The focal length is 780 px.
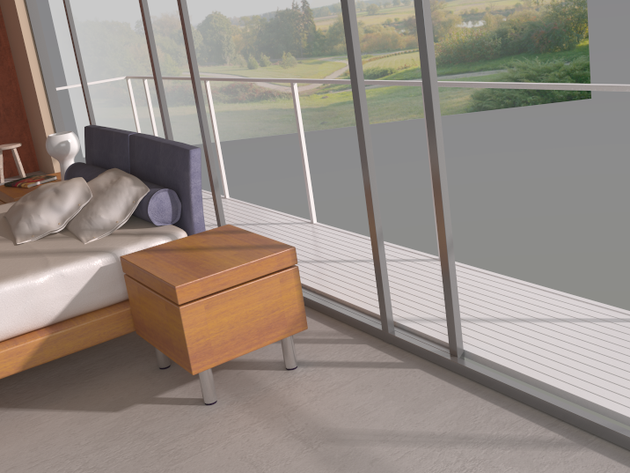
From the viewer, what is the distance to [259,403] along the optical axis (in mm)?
3275

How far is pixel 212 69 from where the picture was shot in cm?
2404

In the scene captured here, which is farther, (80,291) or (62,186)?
(62,186)

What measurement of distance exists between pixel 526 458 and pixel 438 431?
36 cm

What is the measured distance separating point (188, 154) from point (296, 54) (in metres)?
20.4

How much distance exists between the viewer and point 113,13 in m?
23.8

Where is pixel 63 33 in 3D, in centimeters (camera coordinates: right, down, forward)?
(-769, -624, 2419)

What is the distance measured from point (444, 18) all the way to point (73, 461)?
21.6 metres

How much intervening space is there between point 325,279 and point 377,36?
19927 mm

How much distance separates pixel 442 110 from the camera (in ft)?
77.6

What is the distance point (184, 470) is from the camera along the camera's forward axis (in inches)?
114

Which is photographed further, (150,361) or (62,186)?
(62,186)

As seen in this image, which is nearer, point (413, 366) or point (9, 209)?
point (413, 366)

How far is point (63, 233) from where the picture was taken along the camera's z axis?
4.14 meters

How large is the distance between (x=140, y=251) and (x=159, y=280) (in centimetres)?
46

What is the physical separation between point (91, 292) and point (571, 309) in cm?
220

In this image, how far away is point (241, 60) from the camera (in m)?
23.8

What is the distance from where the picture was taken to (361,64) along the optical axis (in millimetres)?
3267

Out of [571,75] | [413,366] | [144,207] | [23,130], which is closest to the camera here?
[413,366]

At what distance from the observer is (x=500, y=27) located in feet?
74.6

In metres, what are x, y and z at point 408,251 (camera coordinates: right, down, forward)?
(0.56, 0.09, 4.61)

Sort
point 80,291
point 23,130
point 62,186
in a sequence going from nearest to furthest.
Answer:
point 80,291 → point 62,186 → point 23,130

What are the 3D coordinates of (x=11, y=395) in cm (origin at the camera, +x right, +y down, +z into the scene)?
(-139, 73, 370)
